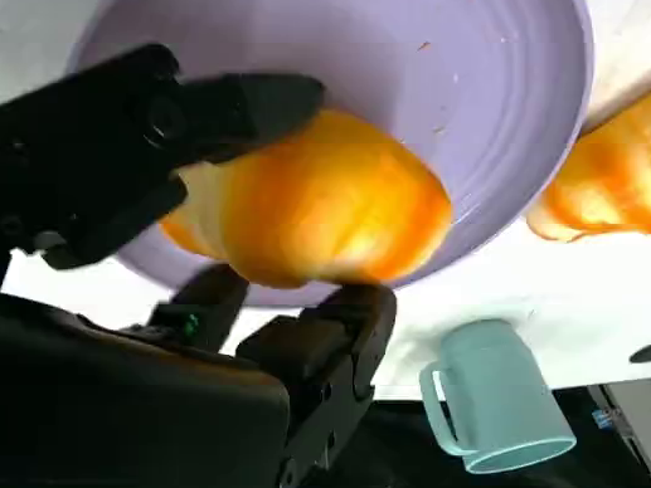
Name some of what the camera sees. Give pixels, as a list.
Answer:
- bread (312,208)

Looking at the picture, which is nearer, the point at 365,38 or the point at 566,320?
the point at 365,38

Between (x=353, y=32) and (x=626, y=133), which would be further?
(x=626, y=133)

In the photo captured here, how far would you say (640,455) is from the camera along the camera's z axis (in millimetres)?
944

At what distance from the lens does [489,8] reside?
170 millimetres

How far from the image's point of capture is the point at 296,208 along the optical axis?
134mm

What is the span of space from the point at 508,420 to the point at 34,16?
0.336 m

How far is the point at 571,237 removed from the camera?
0.264 meters

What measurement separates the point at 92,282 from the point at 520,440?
0.282 m

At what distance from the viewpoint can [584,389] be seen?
100.3 centimetres

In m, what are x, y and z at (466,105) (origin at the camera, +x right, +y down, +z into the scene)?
(0.057, -0.056, 0.206)

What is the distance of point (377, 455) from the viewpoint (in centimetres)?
83.2

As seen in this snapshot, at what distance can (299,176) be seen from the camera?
0.439ft

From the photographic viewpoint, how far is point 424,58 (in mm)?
187

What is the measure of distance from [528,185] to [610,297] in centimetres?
22.1

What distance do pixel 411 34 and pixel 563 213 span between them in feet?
0.401

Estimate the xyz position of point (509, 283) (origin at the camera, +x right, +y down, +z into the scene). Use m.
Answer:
(0.125, 0.027, 0.342)

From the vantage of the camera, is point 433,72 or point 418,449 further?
point 418,449
